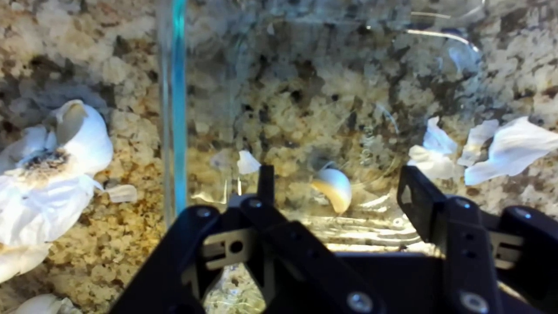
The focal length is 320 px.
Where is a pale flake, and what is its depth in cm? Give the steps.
Position in the image: (247, 162)
Endpoints: (245, 150), (251, 173)
Size in the image = sqrt((251 - 245)**2 + (173 - 150)**2) = 24 px
True size ~ 1.4 cm
Distance from the camera = focal length * true size / size in the image = 320 * 1.4 / 24 = 18.7 cm
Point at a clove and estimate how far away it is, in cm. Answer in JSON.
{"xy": [338, 181], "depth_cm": 17.5}
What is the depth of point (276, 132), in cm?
17.3
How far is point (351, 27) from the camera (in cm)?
15.8
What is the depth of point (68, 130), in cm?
14.5
